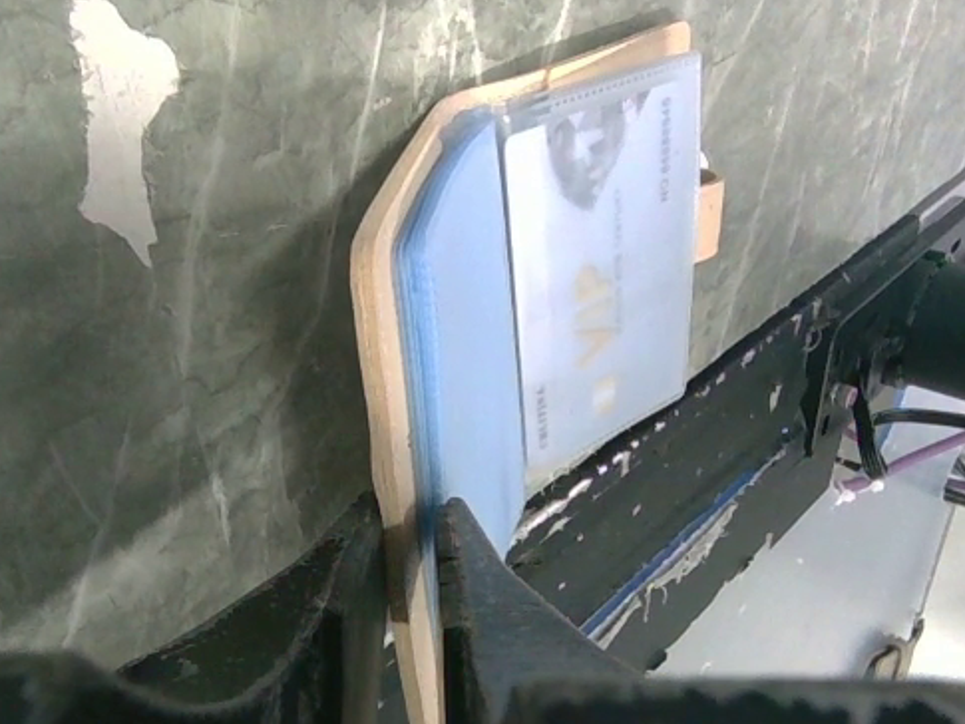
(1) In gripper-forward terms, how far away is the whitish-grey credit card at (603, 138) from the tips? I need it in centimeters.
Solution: Around 8.6 cm
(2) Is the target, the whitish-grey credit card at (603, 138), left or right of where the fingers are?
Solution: Right
